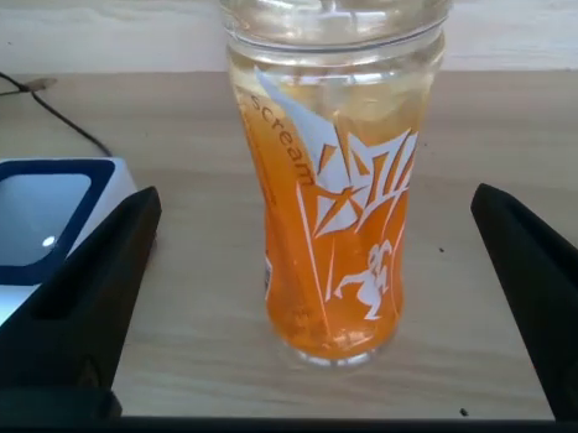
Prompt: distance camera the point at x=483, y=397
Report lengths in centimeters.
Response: Maybe 17.6 cm.

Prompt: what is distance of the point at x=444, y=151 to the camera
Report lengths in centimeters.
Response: The point at x=444, y=151 sits about 30.7 cm away.

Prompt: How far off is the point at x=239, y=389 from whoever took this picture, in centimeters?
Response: Estimated at 19.3 cm.

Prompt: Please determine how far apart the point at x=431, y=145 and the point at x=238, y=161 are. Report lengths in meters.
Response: Roughly 0.152 m in a straight line.

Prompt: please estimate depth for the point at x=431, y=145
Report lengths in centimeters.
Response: Roughly 31.6 cm from the viewpoint.

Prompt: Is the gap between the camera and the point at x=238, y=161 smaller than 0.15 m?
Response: No

